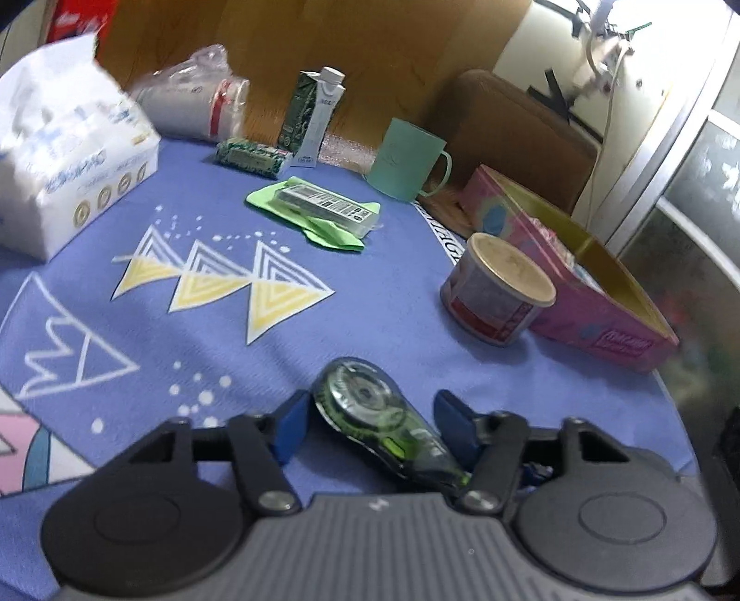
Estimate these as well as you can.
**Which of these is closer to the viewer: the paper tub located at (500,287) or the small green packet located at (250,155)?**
the paper tub

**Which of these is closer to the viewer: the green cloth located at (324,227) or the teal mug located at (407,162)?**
the green cloth

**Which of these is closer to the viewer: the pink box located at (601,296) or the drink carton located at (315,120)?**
the pink box

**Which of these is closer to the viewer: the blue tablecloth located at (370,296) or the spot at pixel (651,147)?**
the blue tablecloth located at (370,296)

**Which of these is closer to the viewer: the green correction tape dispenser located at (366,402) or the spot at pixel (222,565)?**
the spot at pixel (222,565)

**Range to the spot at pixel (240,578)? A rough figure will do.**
0.04 meters

